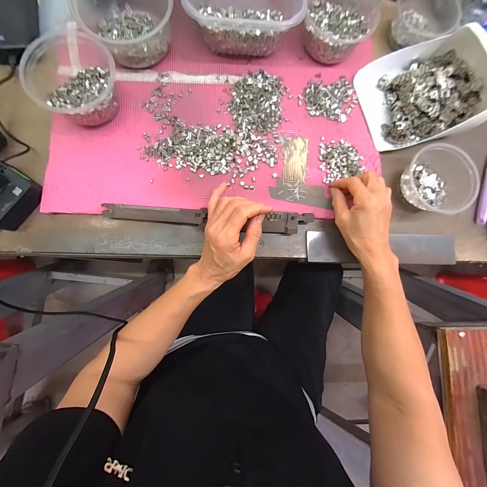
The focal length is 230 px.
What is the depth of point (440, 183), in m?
0.332
